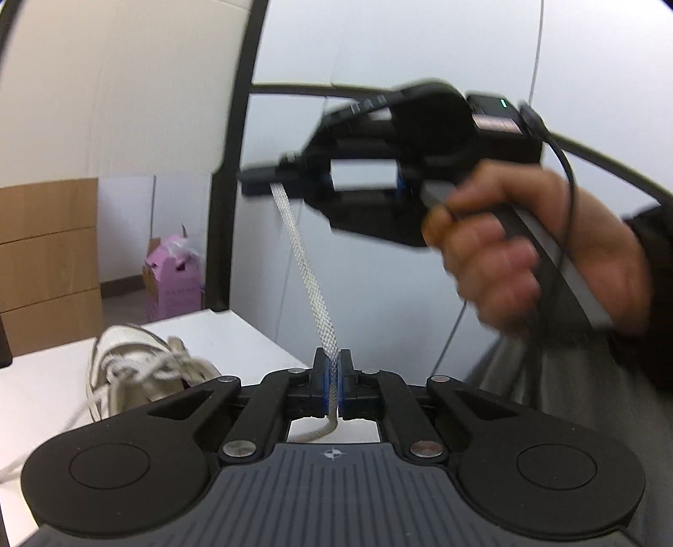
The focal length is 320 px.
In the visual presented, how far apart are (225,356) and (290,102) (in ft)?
1.680

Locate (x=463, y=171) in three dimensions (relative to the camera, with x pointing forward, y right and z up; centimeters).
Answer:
(17.2, 7.6, 6.1)

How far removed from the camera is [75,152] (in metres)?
0.220

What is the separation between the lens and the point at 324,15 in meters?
0.496

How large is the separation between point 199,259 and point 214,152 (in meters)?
0.512

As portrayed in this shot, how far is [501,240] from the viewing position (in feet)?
0.451

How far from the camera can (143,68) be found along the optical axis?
24.0 centimetres

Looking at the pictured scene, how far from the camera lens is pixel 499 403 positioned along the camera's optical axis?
7.6 cm

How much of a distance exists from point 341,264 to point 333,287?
0.050m

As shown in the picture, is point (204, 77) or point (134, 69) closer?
point (134, 69)

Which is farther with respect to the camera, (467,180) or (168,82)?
(168,82)

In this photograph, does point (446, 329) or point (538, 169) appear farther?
point (446, 329)

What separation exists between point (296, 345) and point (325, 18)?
0.714 meters

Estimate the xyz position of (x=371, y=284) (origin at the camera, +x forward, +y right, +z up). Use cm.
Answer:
(55.6, 6.1, -1.9)

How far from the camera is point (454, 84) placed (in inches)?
15.92

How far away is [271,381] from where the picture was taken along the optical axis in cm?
9.6

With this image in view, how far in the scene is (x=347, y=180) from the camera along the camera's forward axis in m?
0.550

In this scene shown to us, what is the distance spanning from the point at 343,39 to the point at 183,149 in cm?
39.8

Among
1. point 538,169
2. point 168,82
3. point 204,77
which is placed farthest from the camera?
point 204,77

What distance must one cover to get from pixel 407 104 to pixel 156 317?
0.888 m

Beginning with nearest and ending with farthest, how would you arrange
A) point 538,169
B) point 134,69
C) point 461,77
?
1. point 538,169
2. point 134,69
3. point 461,77

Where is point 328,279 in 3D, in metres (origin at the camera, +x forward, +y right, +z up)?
(0.610, -0.015, -0.012)

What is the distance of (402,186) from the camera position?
0.191 metres
